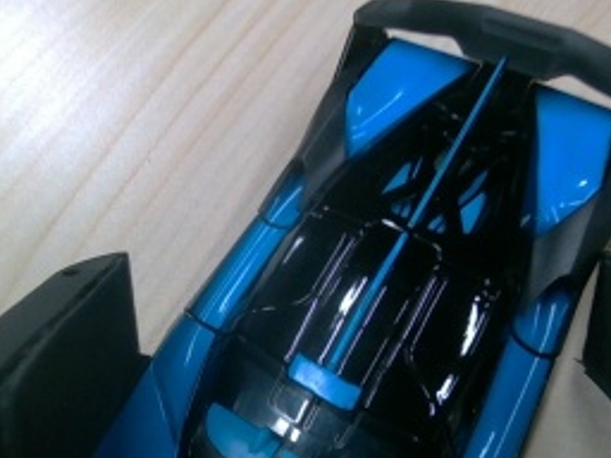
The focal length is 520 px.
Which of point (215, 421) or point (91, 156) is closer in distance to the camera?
point (215, 421)

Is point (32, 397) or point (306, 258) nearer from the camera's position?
point (32, 397)

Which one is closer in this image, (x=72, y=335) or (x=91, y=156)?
(x=72, y=335)

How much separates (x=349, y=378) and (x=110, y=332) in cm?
3.9

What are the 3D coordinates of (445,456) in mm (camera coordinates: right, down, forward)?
(22, 37, 82)

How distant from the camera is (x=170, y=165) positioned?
14.4cm

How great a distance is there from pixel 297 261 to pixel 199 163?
6.0cm

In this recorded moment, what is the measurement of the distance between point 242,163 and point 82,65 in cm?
6.7

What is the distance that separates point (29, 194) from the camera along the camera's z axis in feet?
0.471

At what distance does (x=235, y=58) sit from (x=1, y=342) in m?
0.119

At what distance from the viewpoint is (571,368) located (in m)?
0.110

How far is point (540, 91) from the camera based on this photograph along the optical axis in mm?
109

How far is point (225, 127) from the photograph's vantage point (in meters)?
0.149

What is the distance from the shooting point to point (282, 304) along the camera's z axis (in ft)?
0.303

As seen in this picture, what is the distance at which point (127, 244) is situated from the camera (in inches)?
5.26

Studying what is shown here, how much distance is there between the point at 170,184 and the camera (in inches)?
5.56

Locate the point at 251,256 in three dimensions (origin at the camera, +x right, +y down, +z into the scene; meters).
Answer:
(-0.010, 0.005, 0.101)

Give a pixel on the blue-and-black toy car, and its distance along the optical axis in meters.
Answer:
(375, 316), 0.089 meters
